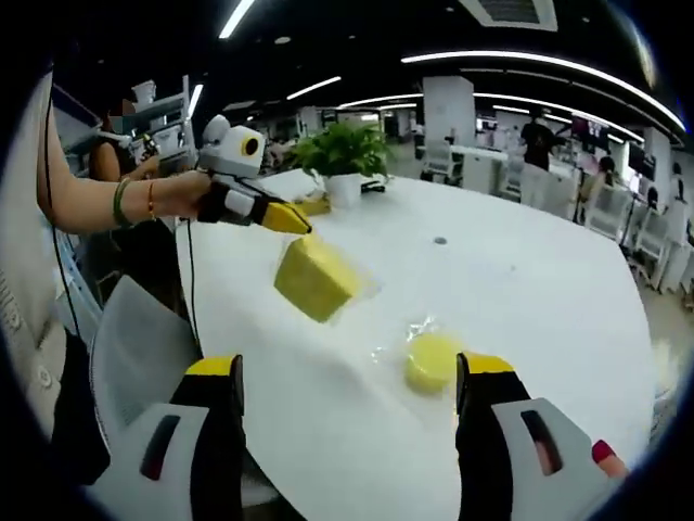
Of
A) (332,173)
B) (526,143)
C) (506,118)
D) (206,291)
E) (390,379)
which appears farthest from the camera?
(506,118)

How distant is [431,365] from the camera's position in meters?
0.246

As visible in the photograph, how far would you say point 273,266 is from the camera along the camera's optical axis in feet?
1.803

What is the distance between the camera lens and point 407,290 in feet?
1.400

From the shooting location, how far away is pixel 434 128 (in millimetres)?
4479

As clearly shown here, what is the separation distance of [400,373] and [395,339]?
0.063m

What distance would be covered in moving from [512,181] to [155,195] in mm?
3252

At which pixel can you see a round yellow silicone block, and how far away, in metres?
(432,360), 0.250 metres

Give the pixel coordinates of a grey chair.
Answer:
(141, 326)

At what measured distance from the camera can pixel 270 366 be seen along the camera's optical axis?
0.998 ft

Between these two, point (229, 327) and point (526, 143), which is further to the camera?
point (526, 143)

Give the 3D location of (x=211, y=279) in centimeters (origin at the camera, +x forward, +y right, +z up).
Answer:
(52.5, -35.9, -5.9)

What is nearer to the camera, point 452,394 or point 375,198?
point 452,394

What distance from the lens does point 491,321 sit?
325mm

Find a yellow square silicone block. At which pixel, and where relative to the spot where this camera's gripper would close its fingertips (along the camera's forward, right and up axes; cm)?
(315, 279), offset (11.4, -4.7, 3.1)

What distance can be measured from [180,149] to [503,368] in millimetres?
2629

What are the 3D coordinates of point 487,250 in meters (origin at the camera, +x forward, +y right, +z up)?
(0.514, 0.356, 0.017)

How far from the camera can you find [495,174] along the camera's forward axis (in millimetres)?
2572

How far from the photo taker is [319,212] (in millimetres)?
826

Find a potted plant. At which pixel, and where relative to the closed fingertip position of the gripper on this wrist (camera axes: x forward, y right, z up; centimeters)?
(345, 152), offset (61.9, -2.4, 42.1)

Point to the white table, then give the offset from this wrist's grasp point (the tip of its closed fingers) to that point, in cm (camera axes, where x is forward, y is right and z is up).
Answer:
[521, 293], offset (23.8, 33.7, -1.9)

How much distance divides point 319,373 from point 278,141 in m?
5.847
